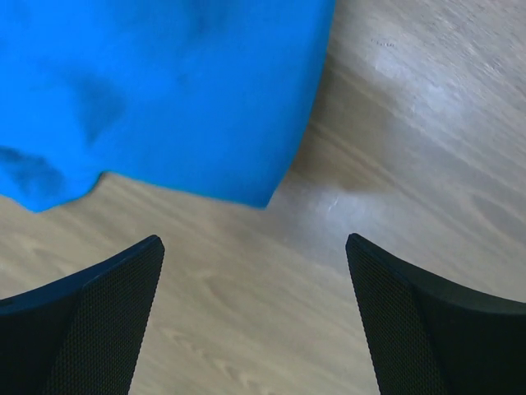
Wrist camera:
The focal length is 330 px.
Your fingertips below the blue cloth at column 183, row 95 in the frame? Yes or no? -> Yes
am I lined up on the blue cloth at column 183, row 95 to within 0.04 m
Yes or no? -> No
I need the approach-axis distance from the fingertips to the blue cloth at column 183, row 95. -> Around 0.040 m
